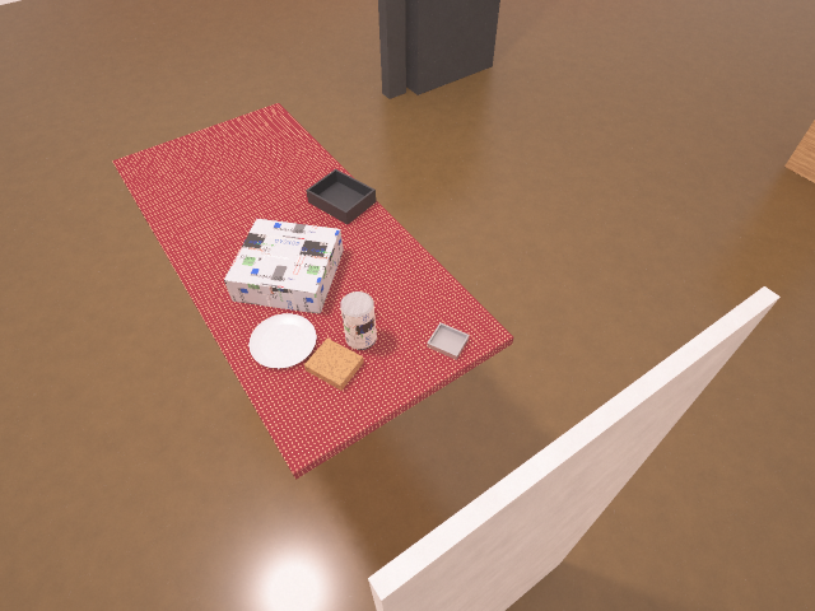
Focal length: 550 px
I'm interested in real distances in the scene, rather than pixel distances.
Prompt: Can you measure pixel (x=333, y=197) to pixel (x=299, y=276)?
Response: approximately 14 inches

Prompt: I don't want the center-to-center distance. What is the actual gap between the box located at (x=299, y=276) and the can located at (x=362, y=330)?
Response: approximately 3 inches

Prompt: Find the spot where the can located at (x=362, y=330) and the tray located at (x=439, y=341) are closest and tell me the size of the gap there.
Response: approximately 4 inches

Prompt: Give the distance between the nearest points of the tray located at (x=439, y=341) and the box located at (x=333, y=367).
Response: approximately 5 inches

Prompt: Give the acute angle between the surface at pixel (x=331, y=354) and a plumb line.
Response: approximately 90°

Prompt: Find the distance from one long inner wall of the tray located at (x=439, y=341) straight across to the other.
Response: approximately 2 inches

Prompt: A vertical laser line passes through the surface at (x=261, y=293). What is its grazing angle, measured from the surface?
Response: approximately 0°

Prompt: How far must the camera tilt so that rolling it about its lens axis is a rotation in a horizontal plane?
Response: approximately 39°

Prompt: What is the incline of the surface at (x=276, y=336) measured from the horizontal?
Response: approximately 0°

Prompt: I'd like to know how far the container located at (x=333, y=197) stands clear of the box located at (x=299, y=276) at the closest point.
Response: approximately 4 inches

